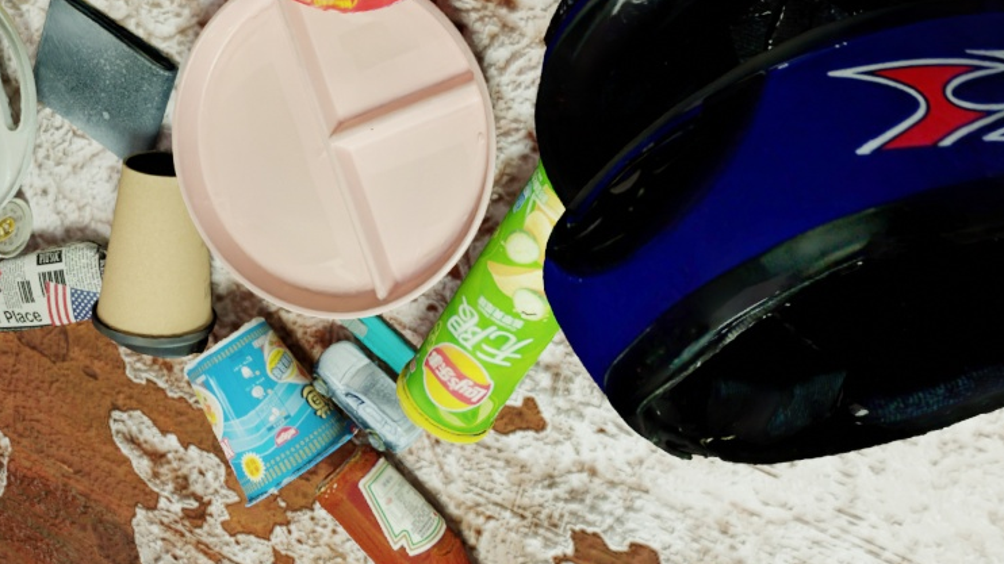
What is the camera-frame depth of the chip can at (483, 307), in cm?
77.9
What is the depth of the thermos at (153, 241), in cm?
91.2
